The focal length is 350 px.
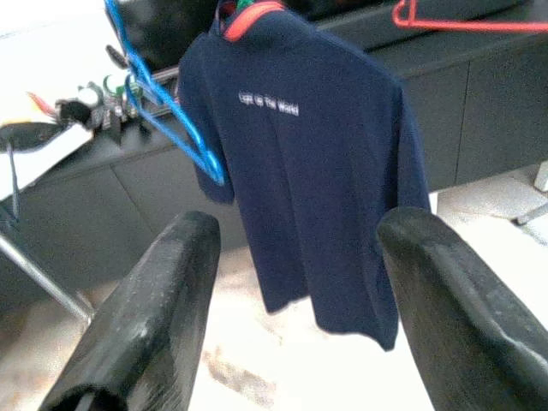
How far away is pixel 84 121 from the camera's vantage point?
0.78 m

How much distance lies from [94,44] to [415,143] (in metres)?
0.91

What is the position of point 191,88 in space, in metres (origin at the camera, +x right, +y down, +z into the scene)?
(-0.133, -0.176, 0.527)

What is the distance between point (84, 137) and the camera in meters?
0.73

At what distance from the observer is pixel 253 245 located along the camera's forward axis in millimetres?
697

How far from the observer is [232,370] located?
861 mm

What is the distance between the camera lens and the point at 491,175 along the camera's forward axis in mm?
858

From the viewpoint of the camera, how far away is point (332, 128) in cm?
38.3

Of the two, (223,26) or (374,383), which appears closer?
(223,26)

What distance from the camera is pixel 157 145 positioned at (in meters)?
0.67

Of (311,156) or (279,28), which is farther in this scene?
(311,156)

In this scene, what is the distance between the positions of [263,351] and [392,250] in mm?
870

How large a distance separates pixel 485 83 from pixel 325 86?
1.654ft

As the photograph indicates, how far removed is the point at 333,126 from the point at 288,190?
0.618 feet

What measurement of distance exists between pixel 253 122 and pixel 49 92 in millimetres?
792

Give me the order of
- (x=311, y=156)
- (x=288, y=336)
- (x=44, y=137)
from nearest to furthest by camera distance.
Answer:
(x=311, y=156) < (x=44, y=137) < (x=288, y=336)

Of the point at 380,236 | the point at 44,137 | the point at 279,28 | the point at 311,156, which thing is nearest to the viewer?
the point at 380,236

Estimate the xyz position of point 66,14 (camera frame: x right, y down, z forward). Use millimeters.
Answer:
(-529, -474, 855)

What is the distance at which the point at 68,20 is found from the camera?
2.830 feet

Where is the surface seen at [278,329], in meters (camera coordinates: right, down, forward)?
(0.000, 0.332, 0.916)

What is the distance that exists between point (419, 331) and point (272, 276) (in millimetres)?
720

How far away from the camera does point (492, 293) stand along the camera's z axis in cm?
6.2

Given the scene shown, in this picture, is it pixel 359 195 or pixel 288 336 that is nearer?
pixel 359 195
